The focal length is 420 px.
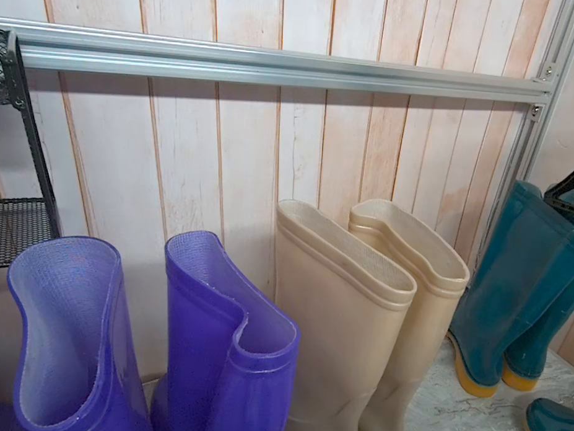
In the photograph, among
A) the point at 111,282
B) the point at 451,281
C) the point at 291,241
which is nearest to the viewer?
the point at 111,282

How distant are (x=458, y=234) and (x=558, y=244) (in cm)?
33.7

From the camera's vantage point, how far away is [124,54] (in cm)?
43.5

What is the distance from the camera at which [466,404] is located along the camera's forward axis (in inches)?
20.62

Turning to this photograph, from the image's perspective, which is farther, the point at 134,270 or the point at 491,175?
the point at 491,175

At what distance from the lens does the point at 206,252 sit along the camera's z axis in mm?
350

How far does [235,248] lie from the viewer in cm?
57.7

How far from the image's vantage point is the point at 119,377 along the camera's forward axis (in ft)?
0.83

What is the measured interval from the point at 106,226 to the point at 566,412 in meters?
0.60

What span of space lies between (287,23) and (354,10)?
3.46 inches

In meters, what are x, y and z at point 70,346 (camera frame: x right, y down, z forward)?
(-0.136, 0.081, 0.295)

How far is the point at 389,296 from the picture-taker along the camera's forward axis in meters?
0.31

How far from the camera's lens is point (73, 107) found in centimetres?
46.1

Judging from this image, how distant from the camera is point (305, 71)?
0.50 meters

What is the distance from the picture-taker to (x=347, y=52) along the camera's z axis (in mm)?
546

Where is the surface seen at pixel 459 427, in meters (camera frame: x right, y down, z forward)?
(0.227, 0.262, 0.489)

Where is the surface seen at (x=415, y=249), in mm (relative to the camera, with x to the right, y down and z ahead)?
(118, 29, 367)

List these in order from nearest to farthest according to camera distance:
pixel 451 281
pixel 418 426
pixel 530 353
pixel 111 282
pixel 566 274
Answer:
pixel 111 282, pixel 451 281, pixel 566 274, pixel 418 426, pixel 530 353

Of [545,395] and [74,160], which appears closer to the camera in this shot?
[74,160]

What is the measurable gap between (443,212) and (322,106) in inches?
12.07

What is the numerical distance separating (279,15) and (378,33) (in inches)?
5.22

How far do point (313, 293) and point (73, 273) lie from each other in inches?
7.01

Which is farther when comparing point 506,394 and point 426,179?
point 426,179
